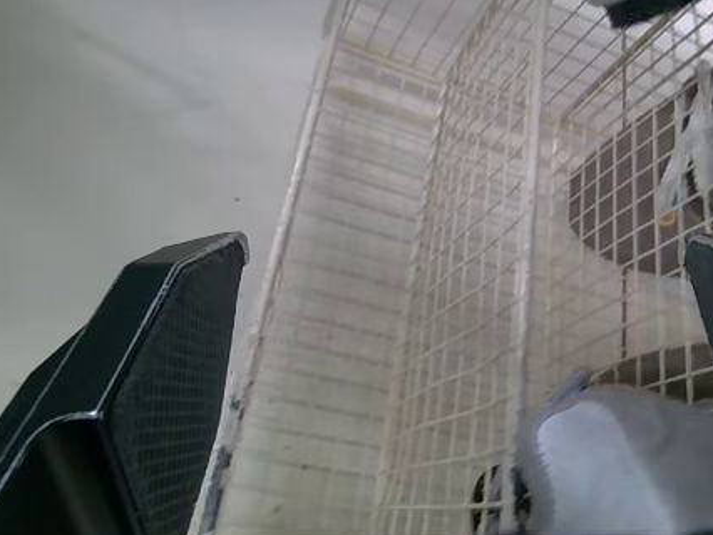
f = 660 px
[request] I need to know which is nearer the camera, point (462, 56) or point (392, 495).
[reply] point (392, 495)
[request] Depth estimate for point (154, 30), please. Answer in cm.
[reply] about 30.6 centimeters
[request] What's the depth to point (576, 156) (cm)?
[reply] about 33.5 centimeters
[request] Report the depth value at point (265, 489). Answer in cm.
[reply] about 25.1 centimeters
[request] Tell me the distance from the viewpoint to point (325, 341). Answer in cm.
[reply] about 27.5 centimeters
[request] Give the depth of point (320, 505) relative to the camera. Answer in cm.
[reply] about 25.4 centimeters
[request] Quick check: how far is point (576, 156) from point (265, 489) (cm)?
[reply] about 22.3 centimeters
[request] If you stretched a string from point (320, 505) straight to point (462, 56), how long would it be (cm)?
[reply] about 23.0 centimeters
